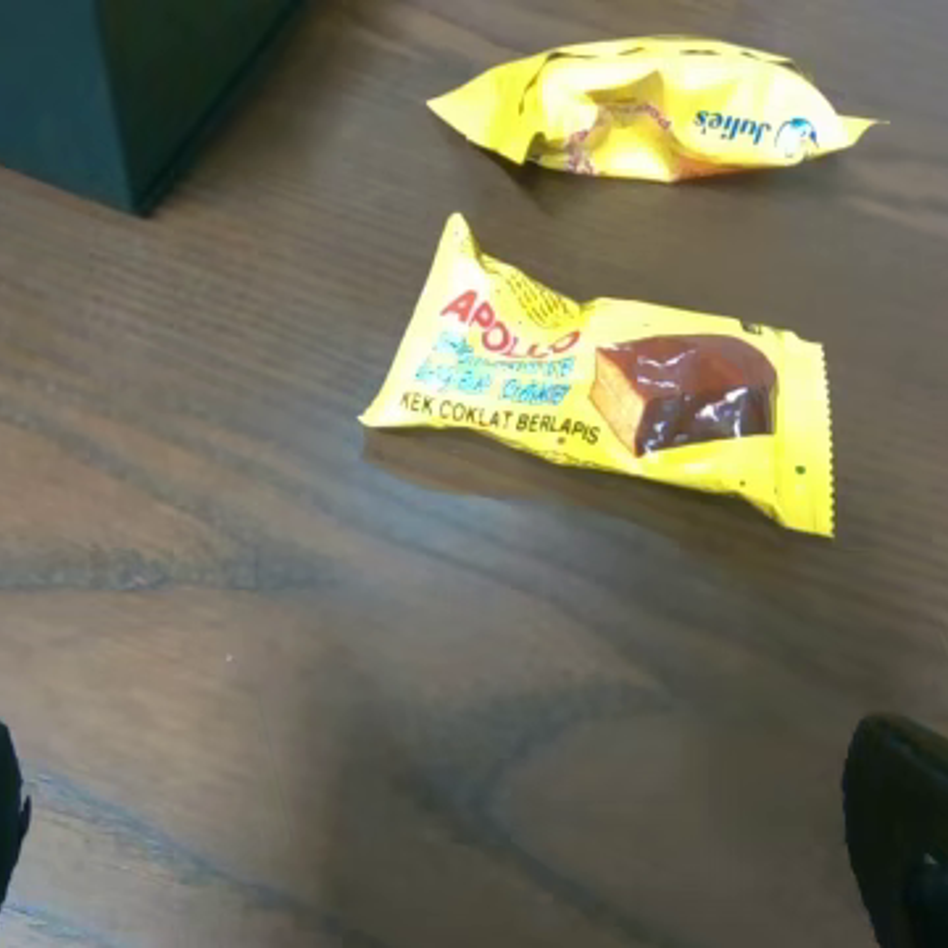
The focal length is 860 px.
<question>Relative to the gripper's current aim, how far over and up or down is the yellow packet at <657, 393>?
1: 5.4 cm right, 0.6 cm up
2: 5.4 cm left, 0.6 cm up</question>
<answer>1: 5.4 cm right, 0.6 cm up</answer>
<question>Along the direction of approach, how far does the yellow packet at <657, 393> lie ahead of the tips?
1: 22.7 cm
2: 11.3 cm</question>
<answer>2: 11.3 cm</answer>
